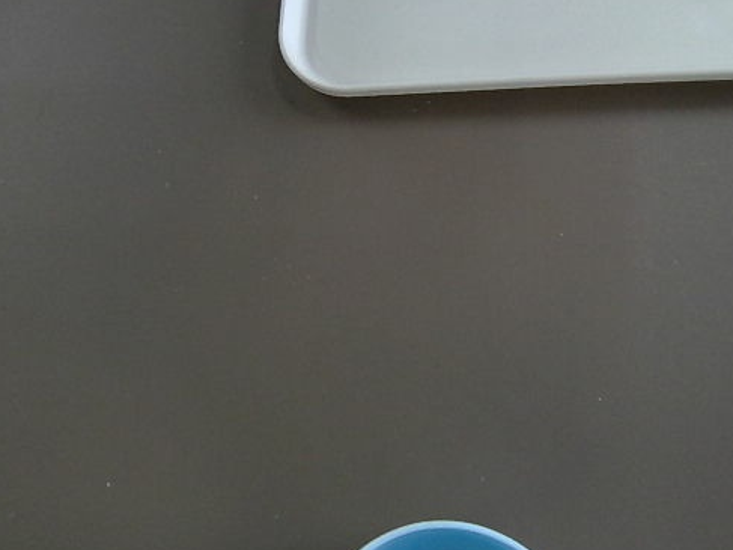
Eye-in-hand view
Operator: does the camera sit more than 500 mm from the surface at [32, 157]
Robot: no
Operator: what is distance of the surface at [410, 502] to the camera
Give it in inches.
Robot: 10.8 in
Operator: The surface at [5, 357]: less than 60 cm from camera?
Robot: yes
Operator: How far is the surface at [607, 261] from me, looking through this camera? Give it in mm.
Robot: 287 mm
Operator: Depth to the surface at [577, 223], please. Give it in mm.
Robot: 293 mm
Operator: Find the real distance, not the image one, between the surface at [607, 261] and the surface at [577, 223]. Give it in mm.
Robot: 20 mm
